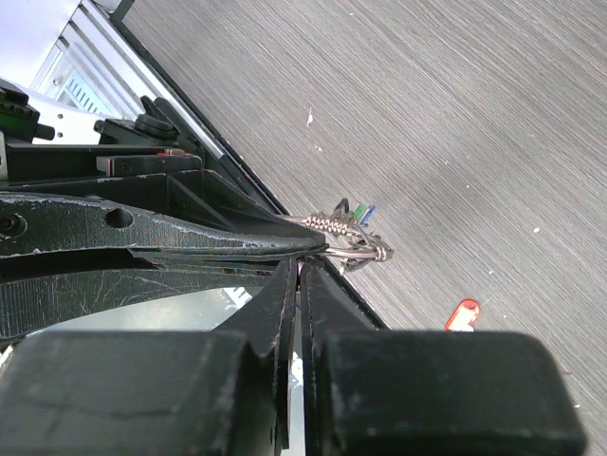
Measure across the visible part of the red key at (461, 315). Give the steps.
Actual size ≈ 2.4 cm
Edge pixels: (454, 312), (475, 321)
Size in the image = √((475 - 454)² + (321 - 312)²) = 23 px
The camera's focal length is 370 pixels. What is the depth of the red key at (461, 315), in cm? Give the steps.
Distance = focal length × actual size / size in the image = 370 × 2.4 / 23 = 38.6 cm
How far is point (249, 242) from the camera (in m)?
0.148
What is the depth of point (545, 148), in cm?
37.1
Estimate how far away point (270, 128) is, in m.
0.470
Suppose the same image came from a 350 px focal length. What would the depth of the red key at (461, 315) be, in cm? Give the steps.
Distance = focal length × actual size / size in the image = 350 × 2.4 / 23 = 36.5 cm
